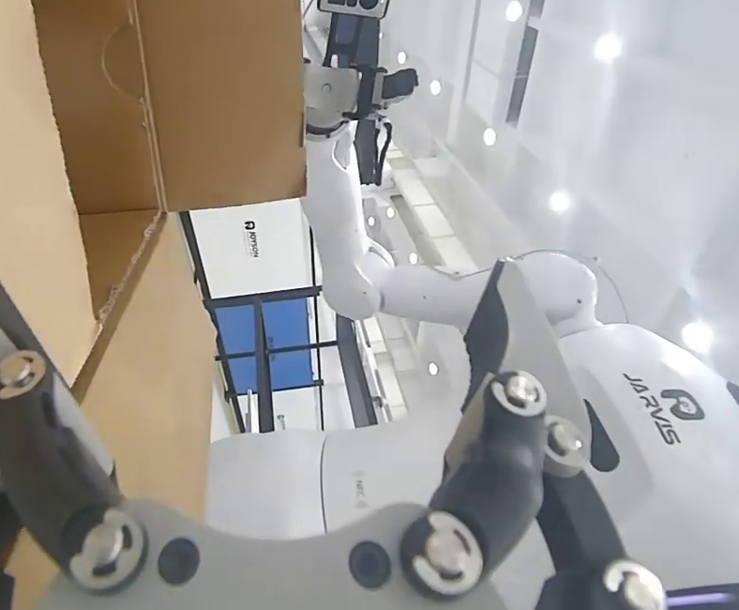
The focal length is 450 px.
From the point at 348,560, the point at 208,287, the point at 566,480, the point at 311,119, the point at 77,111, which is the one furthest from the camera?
the point at 208,287

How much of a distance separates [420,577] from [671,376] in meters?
0.495

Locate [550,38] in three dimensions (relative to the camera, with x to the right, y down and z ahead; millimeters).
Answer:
(1773, -2573, 4413)

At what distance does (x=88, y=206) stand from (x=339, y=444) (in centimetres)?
38.2

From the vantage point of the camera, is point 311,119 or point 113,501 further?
point 311,119

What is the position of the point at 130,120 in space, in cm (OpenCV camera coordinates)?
(-17.0, -13.2, 28.6)

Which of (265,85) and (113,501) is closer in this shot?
(113,501)

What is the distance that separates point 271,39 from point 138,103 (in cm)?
10.6

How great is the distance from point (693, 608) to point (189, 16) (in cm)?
57.9

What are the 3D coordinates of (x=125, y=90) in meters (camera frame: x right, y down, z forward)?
(-0.170, -0.150, 0.275)

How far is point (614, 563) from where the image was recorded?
0.254 feet

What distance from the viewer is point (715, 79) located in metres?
3.458

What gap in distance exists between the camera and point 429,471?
0.499 metres

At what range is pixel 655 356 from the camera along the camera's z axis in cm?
49.7

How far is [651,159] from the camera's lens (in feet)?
13.258

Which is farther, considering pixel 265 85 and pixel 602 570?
pixel 265 85

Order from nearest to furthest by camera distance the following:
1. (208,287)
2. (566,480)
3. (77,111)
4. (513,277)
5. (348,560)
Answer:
1. (348,560)
2. (566,480)
3. (513,277)
4. (77,111)
5. (208,287)

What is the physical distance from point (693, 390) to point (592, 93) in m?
4.630

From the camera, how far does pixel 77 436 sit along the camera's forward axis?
0.069 m

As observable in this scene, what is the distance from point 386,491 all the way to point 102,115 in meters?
0.437

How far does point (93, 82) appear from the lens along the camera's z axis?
266mm

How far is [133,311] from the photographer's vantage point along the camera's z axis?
21.2 centimetres

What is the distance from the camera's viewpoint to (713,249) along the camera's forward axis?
151.42 inches
